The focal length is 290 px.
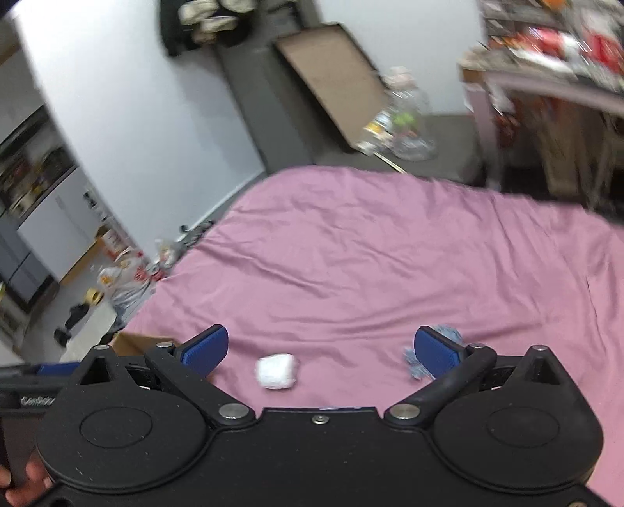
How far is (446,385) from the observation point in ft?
0.215

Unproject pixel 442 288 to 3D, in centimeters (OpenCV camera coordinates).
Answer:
(15.9, 4.0, 35.5)

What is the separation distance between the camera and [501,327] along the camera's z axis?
0.285 metres

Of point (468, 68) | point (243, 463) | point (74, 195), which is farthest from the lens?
point (74, 195)

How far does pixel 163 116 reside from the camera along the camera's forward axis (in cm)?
120.0

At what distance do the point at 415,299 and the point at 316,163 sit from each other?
541 mm

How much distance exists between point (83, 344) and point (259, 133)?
5.312 ft

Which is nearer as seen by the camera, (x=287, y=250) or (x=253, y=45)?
(x=287, y=250)

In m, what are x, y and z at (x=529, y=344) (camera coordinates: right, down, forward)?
(0.242, 0.100, 0.263)

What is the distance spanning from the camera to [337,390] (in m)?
0.302

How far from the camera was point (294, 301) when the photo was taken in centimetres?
42.7

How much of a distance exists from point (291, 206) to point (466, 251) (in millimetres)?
359

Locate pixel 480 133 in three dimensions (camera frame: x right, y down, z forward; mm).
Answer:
(337, -261, 508)

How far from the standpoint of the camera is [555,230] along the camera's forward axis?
1.103 feet

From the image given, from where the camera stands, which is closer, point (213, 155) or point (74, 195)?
point (213, 155)

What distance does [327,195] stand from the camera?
0.587 meters

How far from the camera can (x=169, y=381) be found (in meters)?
0.066

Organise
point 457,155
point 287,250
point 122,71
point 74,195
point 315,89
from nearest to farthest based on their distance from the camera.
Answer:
point 287,250
point 457,155
point 315,89
point 122,71
point 74,195

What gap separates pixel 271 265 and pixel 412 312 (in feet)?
0.839

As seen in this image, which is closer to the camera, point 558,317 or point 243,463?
point 243,463

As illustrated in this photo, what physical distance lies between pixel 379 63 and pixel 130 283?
1.534m

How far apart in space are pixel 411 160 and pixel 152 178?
1.244 m

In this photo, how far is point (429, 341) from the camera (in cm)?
10.9
